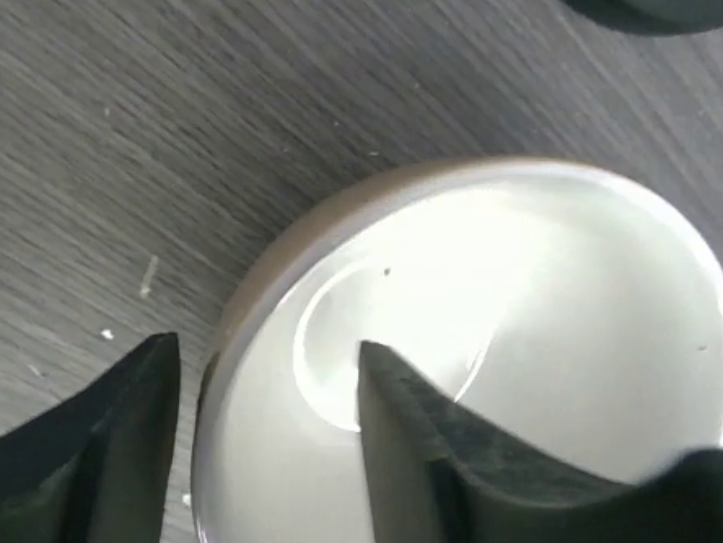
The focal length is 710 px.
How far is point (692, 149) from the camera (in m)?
0.203
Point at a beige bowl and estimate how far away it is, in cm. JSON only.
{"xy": [518, 268], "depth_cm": 16.3}
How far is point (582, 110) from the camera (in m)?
0.188
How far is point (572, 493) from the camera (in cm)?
6.9
